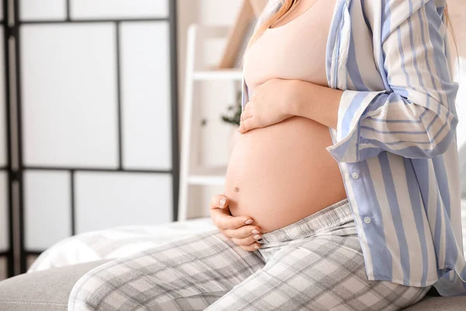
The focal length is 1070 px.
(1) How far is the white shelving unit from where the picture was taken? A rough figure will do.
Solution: 3.6 m
